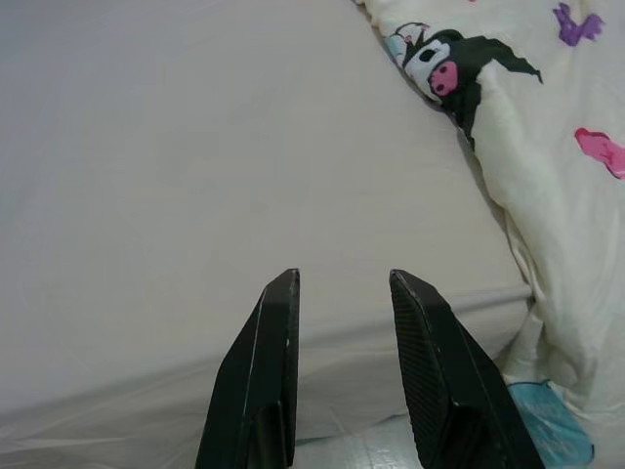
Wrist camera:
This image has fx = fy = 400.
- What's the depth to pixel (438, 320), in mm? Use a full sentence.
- Pixel (438, 320) has a depth from the camera of 83 mm.
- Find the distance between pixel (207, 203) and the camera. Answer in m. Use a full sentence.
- In this image, the depth of pixel (207, 203) is roughly 0.368 m.
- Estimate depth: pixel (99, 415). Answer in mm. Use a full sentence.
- In camera coordinates, pixel (99, 415) has a depth of 284 mm.
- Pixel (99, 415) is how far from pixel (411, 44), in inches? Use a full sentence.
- Measured point to point, pixel (411, 44) and pixel (99, 415) are 20.9 in apart.
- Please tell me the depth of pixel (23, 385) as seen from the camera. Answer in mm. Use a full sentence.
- The camera sees pixel (23, 385) at a depth of 285 mm.
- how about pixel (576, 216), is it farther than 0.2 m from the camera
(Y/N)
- Y
